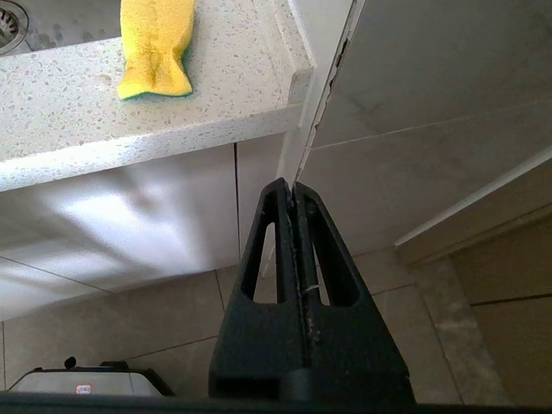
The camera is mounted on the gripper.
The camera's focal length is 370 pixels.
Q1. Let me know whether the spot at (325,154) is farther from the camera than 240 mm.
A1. yes

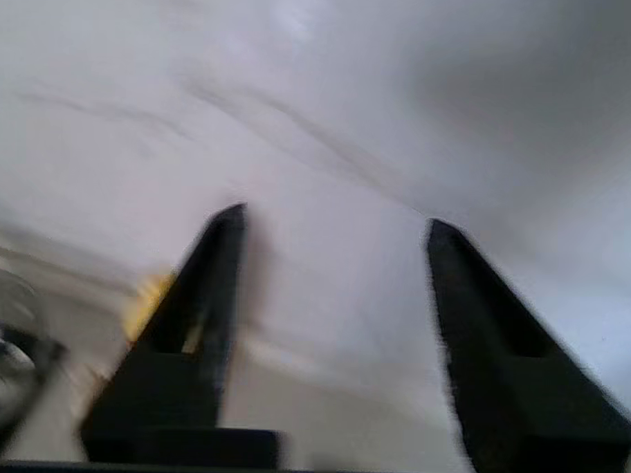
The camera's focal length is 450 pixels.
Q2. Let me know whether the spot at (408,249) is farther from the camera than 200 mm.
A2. yes

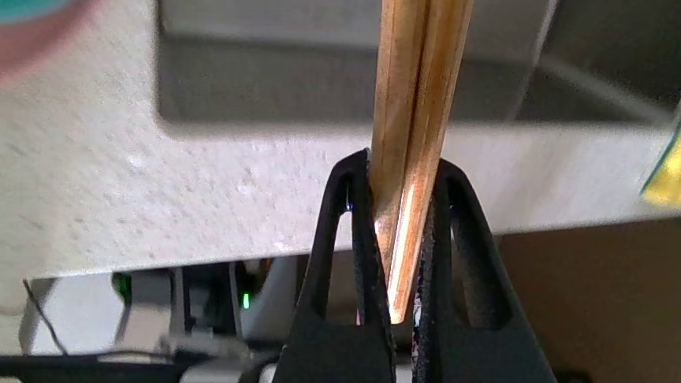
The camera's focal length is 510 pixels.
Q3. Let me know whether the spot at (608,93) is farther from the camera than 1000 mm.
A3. no

